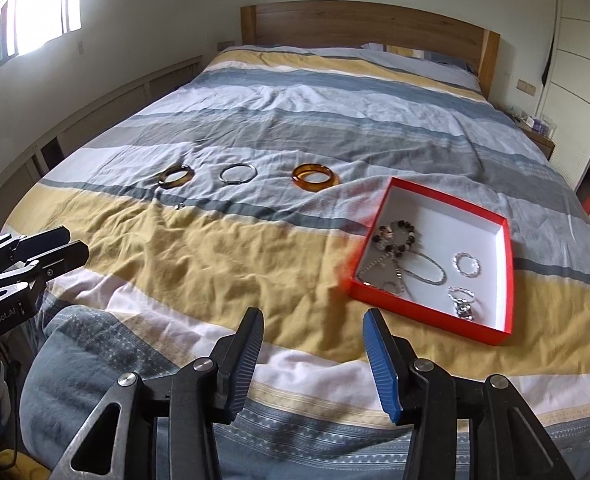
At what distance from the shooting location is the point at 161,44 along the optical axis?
4.406ft

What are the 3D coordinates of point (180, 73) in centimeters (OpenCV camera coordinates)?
(-94.6, -134.3, 168.3)

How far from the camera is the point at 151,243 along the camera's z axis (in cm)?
32.5

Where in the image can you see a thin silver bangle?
(238,173)

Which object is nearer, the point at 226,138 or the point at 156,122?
the point at 226,138

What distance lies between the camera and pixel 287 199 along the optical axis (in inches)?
16.29

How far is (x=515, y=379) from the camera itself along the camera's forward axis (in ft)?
0.60

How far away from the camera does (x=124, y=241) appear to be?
1.189ft

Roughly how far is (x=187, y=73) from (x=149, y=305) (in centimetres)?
220.4

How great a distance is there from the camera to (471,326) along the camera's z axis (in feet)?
0.74

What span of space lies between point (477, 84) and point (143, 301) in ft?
5.91

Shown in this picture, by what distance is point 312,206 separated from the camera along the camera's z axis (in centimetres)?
39.8

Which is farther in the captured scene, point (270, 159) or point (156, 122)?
point (156, 122)

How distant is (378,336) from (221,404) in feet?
0.20

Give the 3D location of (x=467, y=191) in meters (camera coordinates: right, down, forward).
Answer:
(0.318, -0.093, 0.409)

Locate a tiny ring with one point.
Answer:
(178,207)

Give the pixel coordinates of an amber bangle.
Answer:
(316, 176)

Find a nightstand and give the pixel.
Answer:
[540,142]

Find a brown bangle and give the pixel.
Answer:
[175,177]

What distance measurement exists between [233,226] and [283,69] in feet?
4.01

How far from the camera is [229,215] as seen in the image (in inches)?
15.45

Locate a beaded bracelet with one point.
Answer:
(395, 235)

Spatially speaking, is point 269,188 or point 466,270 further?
point 269,188
